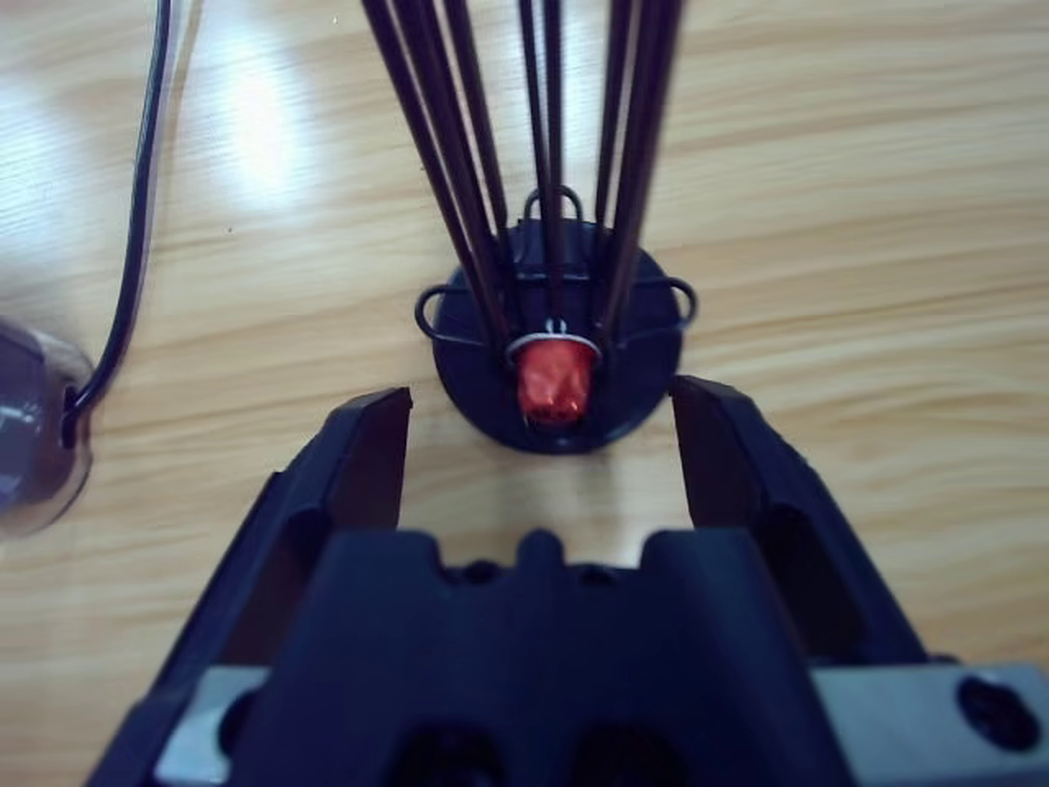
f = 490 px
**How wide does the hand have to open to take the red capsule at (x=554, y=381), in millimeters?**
roughly 29 mm

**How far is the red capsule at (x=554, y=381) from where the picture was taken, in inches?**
roughly 6.9 in

